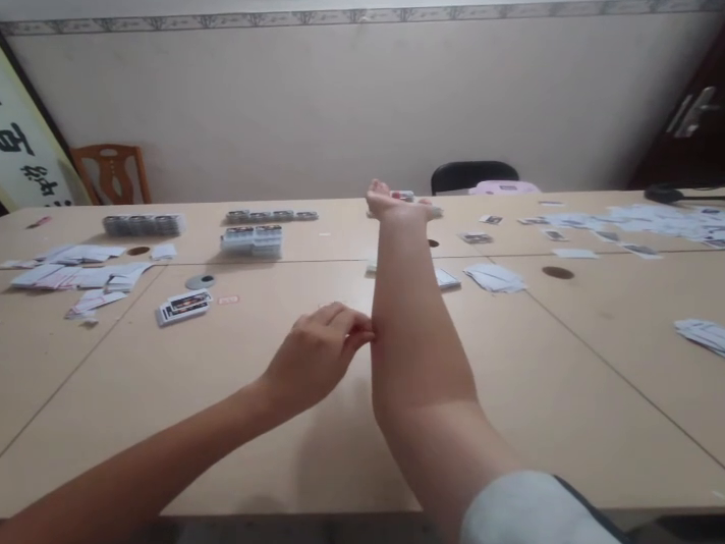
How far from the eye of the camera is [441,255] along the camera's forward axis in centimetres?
77.3

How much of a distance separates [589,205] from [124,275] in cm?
136.7

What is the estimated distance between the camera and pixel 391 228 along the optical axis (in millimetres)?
362

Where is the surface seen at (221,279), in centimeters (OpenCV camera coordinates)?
(-29.5, 1.9, 64.5)

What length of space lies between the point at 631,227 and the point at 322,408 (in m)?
1.012

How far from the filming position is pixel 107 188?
1.967m

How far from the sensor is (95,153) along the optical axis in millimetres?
1751

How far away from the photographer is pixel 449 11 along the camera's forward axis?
146.1 cm

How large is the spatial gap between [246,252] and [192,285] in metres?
0.150

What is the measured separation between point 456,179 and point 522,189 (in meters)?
0.319

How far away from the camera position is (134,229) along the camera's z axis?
2.642 feet

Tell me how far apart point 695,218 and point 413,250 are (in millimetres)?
1124

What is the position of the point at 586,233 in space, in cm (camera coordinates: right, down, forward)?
(57.7, -14.4, 93.3)

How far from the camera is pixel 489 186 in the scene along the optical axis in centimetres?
170.5

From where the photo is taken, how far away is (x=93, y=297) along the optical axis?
56.2cm

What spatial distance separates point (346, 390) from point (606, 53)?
8.008ft

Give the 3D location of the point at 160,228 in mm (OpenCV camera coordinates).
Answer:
(-555, -158, 804)

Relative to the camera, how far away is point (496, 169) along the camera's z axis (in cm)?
171.2
